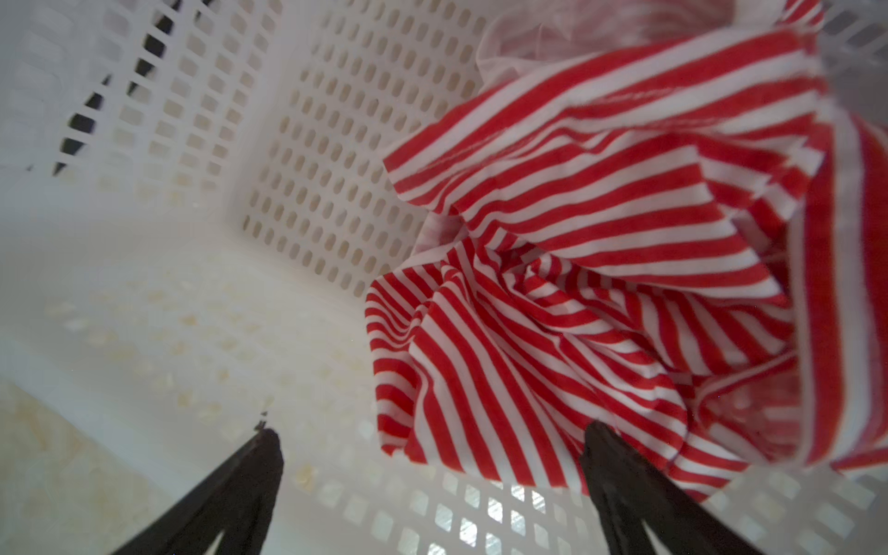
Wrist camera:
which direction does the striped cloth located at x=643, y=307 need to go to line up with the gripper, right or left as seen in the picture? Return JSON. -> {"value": "left"}
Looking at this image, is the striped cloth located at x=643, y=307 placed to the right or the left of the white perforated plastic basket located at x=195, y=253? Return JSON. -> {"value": "right"}
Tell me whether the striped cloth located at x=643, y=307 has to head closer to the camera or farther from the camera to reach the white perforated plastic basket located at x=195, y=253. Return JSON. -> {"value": "farther"}
